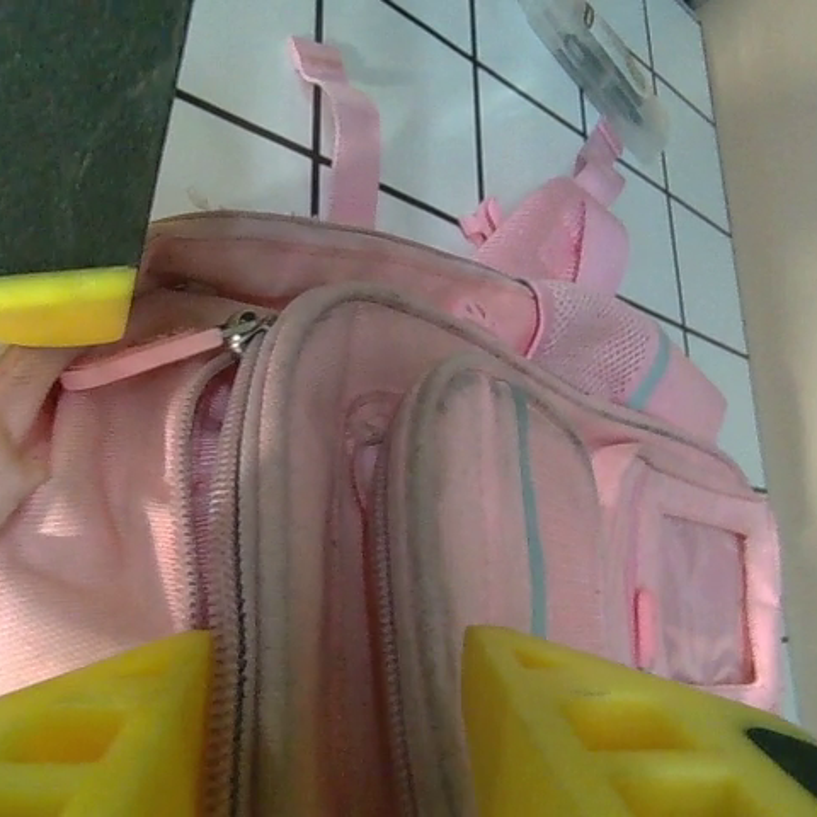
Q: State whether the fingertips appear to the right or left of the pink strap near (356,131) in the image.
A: left
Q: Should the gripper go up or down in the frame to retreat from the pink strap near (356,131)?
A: down
